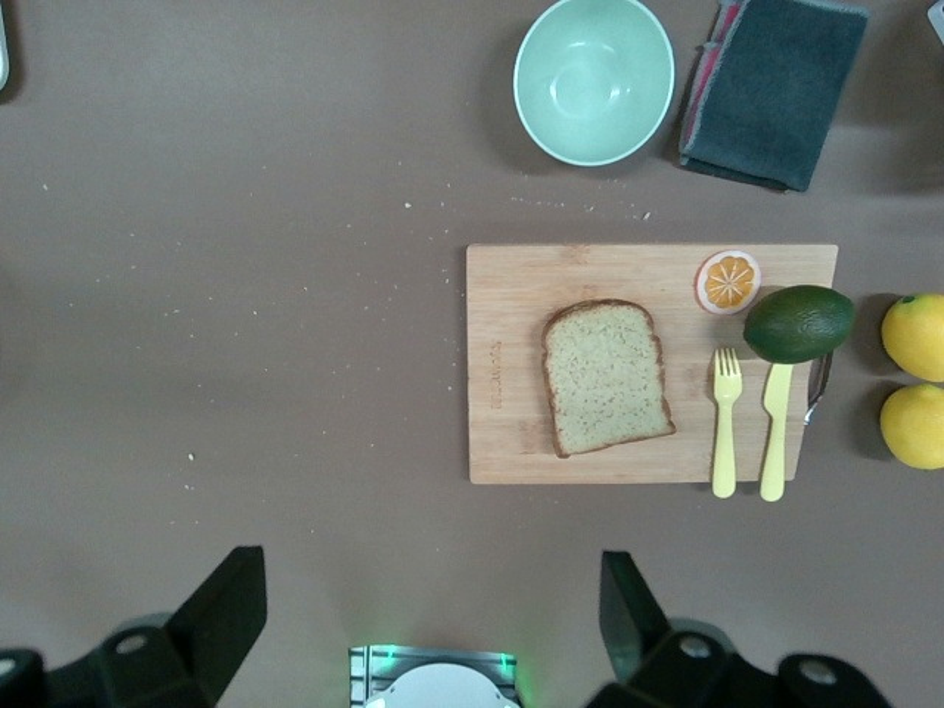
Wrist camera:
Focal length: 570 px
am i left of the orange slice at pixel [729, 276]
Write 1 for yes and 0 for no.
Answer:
1
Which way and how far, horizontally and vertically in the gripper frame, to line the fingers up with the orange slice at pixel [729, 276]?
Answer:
Go 239 mm to the right and 90 mm up.
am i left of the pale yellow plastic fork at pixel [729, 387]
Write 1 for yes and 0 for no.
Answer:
1
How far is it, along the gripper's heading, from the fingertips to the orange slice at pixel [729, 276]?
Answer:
Roughly 350 mm ahead of the tips.
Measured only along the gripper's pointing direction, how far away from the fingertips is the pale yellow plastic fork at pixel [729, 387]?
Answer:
364 mm along the approach axis.
